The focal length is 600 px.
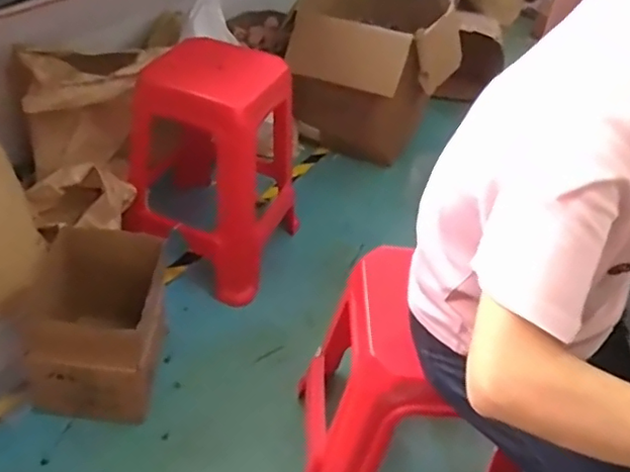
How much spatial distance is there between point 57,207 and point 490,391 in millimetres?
1390

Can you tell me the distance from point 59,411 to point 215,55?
0.905 metres

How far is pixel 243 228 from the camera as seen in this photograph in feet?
4.995

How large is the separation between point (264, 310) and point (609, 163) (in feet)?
4.381

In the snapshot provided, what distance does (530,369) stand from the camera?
479mm

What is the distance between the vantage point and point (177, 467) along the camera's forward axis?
123.4cm

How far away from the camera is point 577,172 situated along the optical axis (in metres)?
0.495

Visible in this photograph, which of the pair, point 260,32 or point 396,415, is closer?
point 396,415

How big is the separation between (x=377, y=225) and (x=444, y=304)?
107.3cm

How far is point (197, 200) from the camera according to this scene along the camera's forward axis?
201.2 cm

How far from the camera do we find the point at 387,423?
0.940 m

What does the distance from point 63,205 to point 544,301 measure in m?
1.402

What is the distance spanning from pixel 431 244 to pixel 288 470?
689 millimetres

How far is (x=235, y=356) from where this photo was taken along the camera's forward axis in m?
1.460

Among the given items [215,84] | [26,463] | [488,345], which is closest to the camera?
[488,345]

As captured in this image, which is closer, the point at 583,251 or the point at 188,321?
the point at 583,251

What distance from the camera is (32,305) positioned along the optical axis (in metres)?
1.321

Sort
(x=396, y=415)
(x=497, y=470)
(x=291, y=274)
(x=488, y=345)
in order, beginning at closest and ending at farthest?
1. (x=488, y=345)
2. (x=396, y=415)
3. (x=497, y=470)
4. (x=291, y=274)

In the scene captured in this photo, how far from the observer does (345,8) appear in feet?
7.020

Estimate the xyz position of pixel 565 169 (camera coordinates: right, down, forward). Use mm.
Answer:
(204, -55, 504)

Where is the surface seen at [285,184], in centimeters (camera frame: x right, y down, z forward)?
(-8.6, -14.8, 169.5)

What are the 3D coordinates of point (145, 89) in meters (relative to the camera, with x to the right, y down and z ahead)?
(-0.421, -0.362, 1.437)

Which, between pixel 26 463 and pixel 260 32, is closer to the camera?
pixel 26 463
